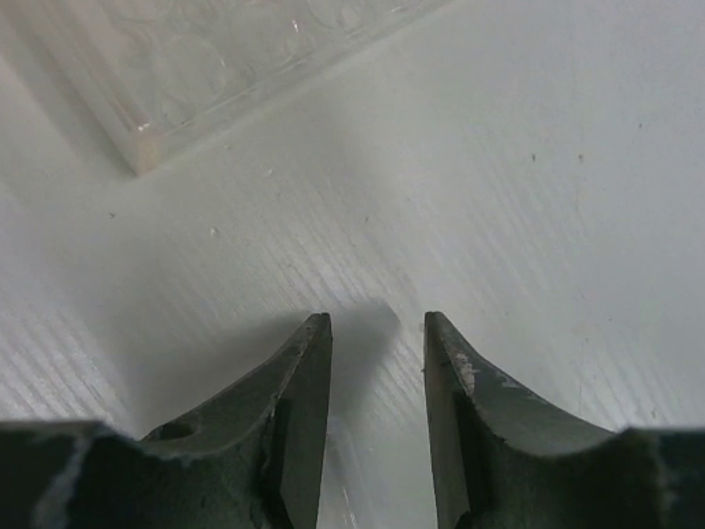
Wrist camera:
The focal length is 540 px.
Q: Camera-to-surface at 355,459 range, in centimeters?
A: Around 15.6 centimeters.
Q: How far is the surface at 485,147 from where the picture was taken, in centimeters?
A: I'd say 17.2 centimeters.
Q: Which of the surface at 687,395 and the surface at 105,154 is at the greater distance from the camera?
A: The surface at 687,395 is further away.
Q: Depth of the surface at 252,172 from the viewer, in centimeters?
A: 14.7 centimeters or so.
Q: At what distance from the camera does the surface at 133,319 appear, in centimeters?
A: Its depth is about 13.7 centimeters.
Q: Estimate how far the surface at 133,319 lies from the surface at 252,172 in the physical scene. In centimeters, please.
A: About 4.9 centimeters.
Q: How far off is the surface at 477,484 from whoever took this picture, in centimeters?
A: The surface at 477,484 sits about 6.7 centimeters away.
